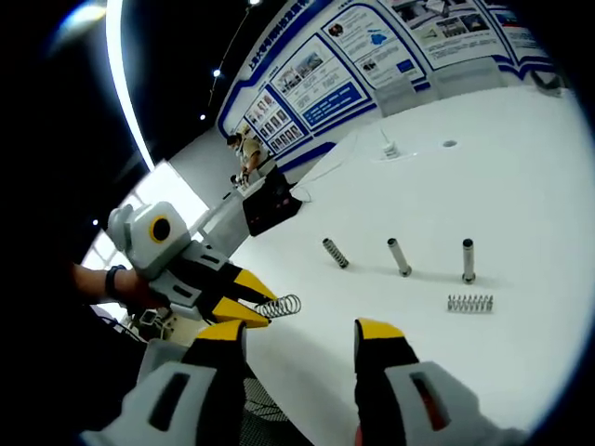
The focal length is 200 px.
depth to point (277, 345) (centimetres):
26
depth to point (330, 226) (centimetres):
43
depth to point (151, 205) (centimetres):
15
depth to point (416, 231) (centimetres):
25
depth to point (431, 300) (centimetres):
17
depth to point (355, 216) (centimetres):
39
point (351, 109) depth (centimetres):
203
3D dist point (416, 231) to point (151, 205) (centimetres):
33
